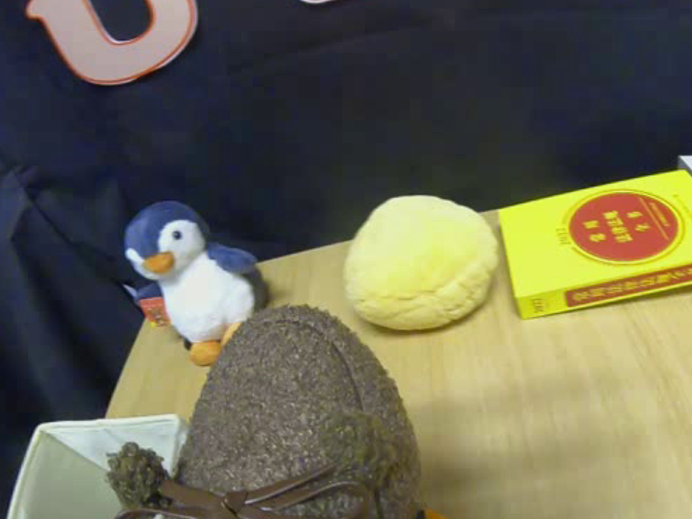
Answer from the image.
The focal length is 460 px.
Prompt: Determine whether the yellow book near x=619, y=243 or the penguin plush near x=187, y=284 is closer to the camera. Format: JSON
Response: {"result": "yellow book"}

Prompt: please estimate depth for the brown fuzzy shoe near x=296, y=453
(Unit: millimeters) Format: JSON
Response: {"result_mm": 121}

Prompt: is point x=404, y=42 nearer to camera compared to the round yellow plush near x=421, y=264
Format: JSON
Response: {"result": false}

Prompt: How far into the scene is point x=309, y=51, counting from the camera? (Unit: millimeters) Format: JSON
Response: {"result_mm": 578}

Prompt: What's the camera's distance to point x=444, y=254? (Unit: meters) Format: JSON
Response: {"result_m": 0.449}

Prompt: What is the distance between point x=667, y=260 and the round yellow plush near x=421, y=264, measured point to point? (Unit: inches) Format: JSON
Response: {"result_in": 10.2}

